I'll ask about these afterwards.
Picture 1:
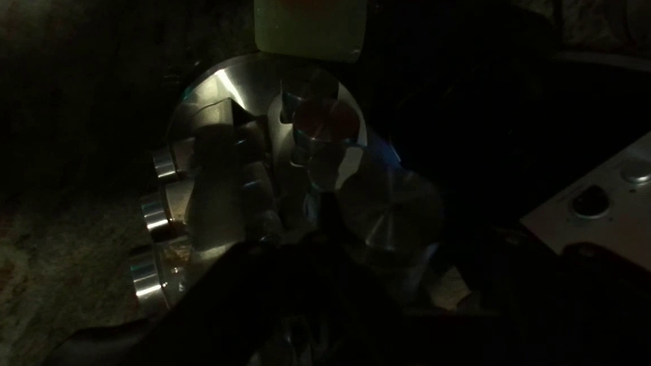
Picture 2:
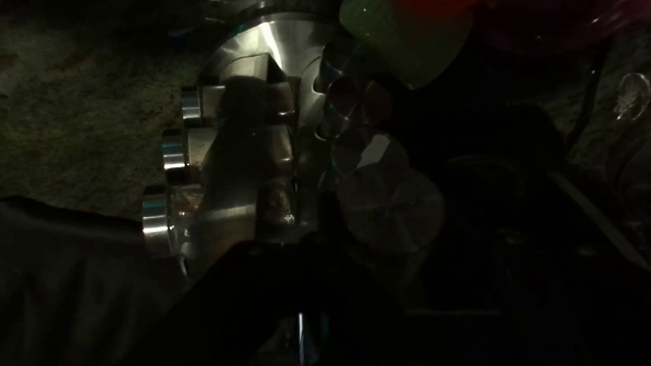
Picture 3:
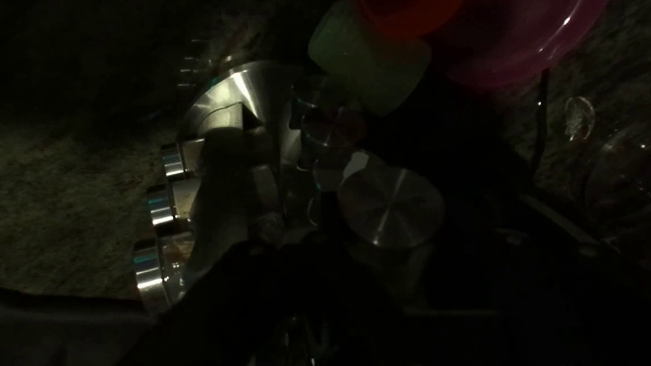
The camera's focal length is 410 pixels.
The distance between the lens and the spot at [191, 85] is 37.8cm.
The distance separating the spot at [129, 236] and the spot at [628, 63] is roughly 58.3cm.
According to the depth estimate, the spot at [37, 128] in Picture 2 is 41.3cm from the camera.
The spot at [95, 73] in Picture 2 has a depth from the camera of 37.8cm.
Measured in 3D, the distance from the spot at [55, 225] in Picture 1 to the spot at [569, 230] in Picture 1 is 44.3cm.
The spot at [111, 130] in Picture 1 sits 38.0cm from the camera.
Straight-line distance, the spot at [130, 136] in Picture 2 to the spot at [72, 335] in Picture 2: 27.9cm.
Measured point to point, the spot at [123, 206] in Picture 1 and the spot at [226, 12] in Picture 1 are 22.0cm apart.
